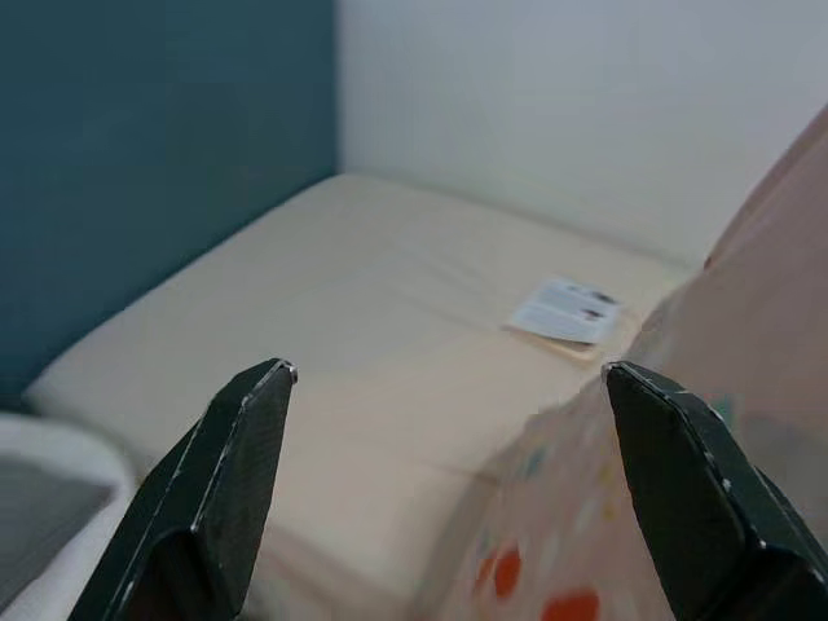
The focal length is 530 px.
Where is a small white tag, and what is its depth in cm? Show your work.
Position in the image: (567, 311)
Edge pixels: (527, 299), (614, 326)
Size in pixels = sqrt((614 - 527)**2 + (326 - 299)**2) = 91 px
True size ~ 14.5 cm
Depth = focal length * true size / size in pixels = 530 * 14.5 / 91 = 84.5 cm
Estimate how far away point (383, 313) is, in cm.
84.3
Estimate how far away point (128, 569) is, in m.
0.061
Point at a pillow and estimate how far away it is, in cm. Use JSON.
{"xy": [47, 505], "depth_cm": 47.8}
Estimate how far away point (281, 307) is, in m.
0.839
